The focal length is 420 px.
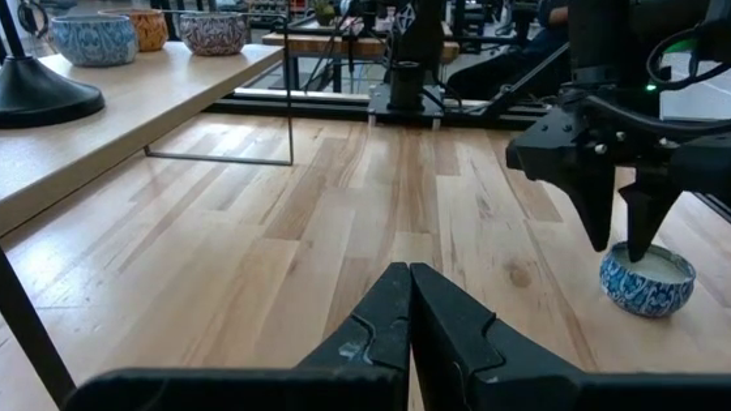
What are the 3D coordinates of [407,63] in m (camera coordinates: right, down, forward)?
(0.068, -0.227, 0.680)

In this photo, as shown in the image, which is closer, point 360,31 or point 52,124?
point 52,124

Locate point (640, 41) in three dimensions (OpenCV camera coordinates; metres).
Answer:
(0.178, -0.106, 0.271)

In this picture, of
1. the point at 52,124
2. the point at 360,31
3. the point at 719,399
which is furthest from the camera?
the point at 360,31

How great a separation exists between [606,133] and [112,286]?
0.387 meters

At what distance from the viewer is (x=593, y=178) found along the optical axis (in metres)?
0.339

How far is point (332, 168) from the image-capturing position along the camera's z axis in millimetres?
560

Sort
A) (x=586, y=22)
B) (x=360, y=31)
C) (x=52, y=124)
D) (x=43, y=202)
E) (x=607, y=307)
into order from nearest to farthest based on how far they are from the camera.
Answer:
(x=43, y=202) < (x=52, y=124) < (x=586, y=22) < (x=607, y=307) < (x=360, y=31)

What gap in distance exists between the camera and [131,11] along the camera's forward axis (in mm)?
426

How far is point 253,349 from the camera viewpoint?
28.5 centimetres

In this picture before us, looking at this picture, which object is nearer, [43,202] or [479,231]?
[43,202]

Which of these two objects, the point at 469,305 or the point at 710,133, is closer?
the point at 469,305

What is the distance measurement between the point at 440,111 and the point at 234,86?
442mm

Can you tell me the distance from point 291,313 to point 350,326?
0.840 feet

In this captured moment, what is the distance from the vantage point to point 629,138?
0.934ft

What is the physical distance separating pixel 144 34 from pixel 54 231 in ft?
0.702

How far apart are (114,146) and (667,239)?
479 millimetres

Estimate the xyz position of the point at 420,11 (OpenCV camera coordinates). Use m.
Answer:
(0.079, -0.277, 0.607)

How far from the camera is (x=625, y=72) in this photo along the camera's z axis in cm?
28.5

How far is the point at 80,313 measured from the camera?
0.313m

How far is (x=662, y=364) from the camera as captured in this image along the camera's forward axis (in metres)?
0.275

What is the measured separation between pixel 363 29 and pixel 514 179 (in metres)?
1.344

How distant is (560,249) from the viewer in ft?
1.301
